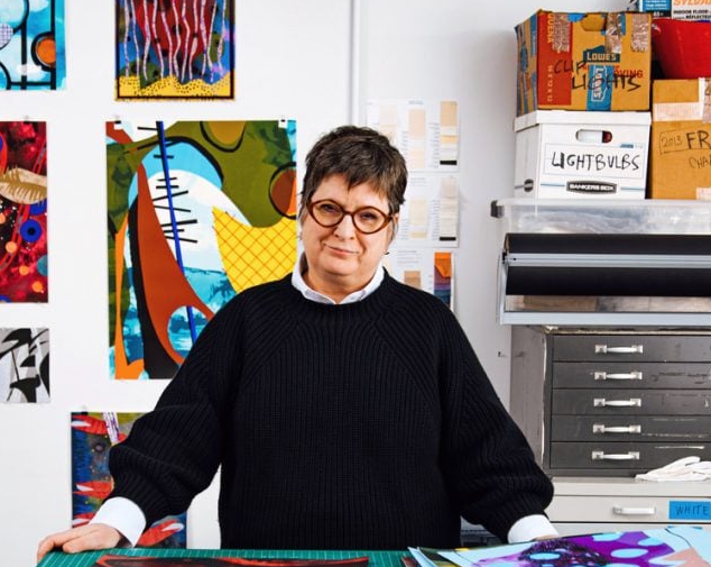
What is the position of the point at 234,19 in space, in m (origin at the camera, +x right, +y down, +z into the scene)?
(-0.36, -0.80, 3.05)

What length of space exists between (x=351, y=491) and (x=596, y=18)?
5.17ft

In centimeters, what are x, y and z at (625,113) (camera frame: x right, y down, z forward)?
(72, -45, 271)

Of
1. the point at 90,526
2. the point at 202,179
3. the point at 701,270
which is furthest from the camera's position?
the point at 202,179

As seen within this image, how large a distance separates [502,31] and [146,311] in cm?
138

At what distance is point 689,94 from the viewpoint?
2.70 m

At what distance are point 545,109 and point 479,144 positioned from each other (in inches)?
15.3

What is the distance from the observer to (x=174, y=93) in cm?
305

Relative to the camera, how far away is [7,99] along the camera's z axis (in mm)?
3060

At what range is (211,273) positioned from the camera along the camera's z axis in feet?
10.2

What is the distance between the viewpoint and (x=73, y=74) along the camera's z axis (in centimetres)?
306

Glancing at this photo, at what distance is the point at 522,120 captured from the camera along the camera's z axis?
9.62ft

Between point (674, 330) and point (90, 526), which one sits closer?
point (90, 526)

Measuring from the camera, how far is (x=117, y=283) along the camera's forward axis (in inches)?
122

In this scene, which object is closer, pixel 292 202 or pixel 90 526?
pixel 90 526

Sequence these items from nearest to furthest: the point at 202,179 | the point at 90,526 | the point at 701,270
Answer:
1. the point at 90,526
2. the point at 701,270
3. the point at 202,179

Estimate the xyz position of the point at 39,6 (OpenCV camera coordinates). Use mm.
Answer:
(-952, -835, 3038)

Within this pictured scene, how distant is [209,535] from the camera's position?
3135 millimetres

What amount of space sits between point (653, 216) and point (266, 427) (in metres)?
1.47

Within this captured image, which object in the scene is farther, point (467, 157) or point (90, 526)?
point (467, 157)

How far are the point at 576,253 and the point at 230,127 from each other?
3.67 ft

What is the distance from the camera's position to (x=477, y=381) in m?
1.81

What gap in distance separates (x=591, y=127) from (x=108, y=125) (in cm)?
143
